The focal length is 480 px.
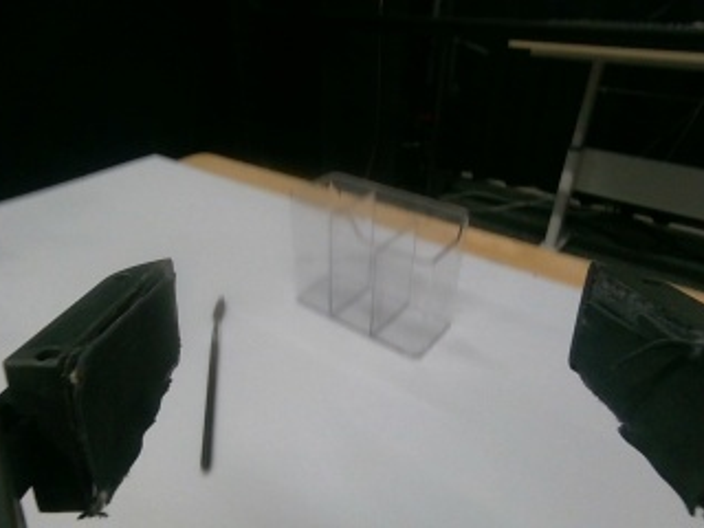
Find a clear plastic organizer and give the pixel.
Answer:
(381, 265)

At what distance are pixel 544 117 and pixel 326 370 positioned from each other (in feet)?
6.57

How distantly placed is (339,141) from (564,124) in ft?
3.18

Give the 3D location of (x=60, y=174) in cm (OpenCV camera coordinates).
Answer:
(-73.9, -22.6, 116.6)

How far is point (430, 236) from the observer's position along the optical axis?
36.9cm

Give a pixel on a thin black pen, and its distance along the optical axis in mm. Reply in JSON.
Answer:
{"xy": [210, 381], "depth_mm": 337}

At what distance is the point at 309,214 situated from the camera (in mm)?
367

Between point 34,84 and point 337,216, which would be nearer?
point 337,216

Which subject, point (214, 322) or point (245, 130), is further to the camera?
point (245, 130)

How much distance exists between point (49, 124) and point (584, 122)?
59.84 inches

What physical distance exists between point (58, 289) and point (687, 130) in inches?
74.84

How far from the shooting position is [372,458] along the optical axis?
289mm

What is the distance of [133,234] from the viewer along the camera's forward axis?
1.708 ft

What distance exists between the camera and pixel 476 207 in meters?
2.13

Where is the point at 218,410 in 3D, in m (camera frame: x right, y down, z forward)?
(-0.090, 0.098, 0.316)

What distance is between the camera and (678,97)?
1609 mm

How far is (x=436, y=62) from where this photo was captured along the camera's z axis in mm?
1797

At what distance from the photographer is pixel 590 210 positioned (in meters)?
2.11
